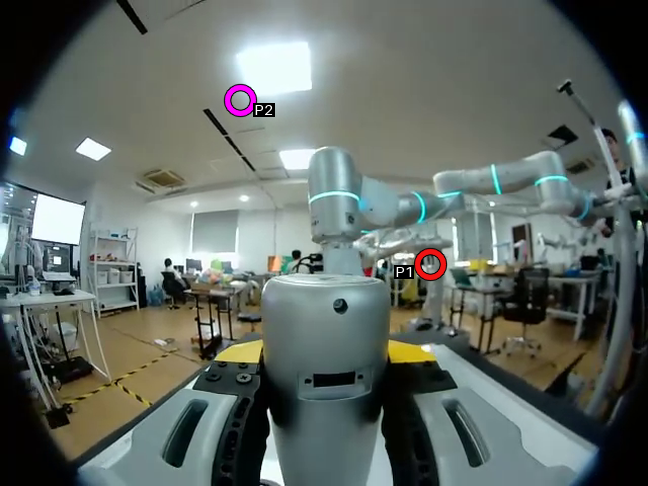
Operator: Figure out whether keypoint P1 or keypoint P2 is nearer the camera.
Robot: keypoint P2
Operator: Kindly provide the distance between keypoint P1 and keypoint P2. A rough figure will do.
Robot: approx. 9 feet
